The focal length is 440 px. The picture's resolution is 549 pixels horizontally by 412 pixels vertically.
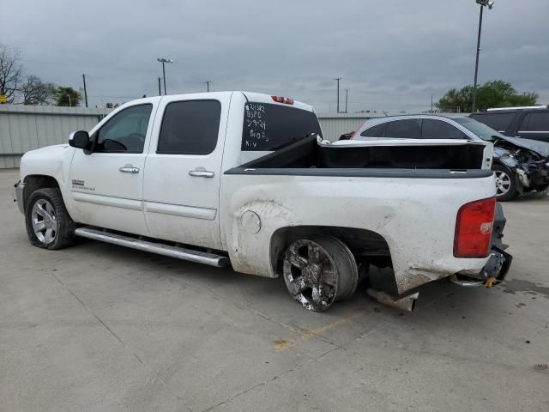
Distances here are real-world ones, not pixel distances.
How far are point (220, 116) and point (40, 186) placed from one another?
3.39m

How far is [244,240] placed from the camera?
3.73 meters

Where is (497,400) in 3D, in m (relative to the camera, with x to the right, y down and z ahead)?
(1.25, 1.09, 2.47)

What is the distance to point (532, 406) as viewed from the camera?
7.93ft

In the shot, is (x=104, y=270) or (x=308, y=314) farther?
(x=104, y=270)

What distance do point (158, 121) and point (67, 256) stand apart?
2.21 meters

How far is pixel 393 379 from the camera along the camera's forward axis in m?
2.69

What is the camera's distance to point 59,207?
17.9ft

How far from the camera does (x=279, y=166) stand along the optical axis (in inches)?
166

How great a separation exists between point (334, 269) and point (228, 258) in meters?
1.08

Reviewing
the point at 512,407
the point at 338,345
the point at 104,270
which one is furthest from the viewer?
the point at 104,270

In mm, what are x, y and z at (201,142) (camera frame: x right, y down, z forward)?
(-682, -595, 4102)

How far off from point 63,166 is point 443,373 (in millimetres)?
4642

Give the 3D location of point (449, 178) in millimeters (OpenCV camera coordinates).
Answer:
(1130, -174, 2840)

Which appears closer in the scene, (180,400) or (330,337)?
(180,400)

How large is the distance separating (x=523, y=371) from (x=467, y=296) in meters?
1.22

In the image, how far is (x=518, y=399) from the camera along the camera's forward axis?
2.48 meters

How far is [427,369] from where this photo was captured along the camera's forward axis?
2.80 metres

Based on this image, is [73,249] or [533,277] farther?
[73,249]

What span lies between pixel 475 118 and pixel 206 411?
10.2m

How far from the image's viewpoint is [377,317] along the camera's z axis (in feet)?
11.8

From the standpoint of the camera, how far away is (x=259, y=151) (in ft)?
13.6

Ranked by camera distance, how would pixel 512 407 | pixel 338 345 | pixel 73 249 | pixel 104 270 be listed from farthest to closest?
1. pixel 73 249
2. pixel 104 270
3. pixel 338 345
4. pixel 512 407
